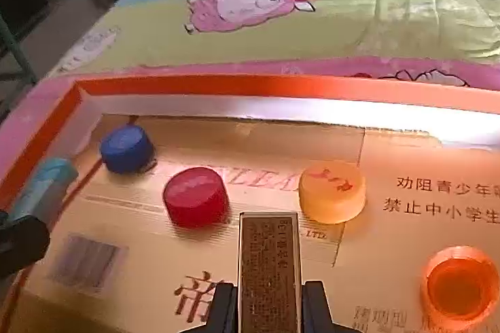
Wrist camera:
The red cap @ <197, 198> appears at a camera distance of 18.8 cm.
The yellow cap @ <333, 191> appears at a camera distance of 17.8 cm.
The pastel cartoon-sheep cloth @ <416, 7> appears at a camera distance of 29.4 cm.
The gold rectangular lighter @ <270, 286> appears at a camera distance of 11.3 cm.
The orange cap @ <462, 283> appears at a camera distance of 14.1 cm.
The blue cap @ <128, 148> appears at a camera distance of 22.4 cm.
